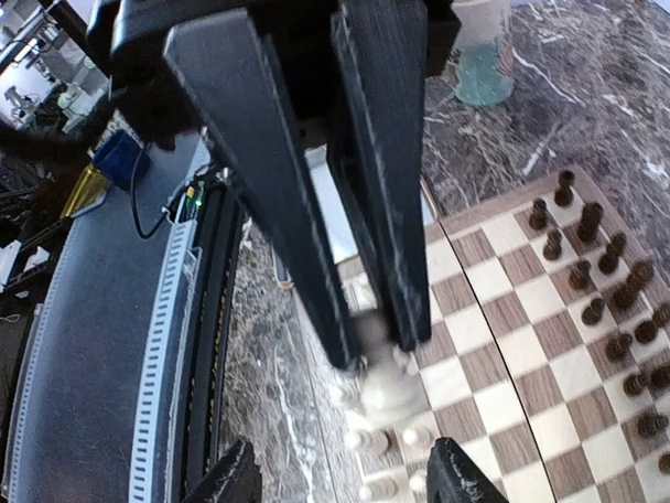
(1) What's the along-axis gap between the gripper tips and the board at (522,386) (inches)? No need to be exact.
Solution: Roughly 4 in
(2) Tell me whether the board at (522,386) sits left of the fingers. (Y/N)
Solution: N
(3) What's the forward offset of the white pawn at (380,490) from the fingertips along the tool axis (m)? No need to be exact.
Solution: Roughly 0.08 m
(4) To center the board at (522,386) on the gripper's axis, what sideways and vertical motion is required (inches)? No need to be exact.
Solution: Right by 5 in and down by 3 in
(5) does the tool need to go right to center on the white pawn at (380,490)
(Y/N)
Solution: Y
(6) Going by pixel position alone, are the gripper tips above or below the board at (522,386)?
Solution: Below
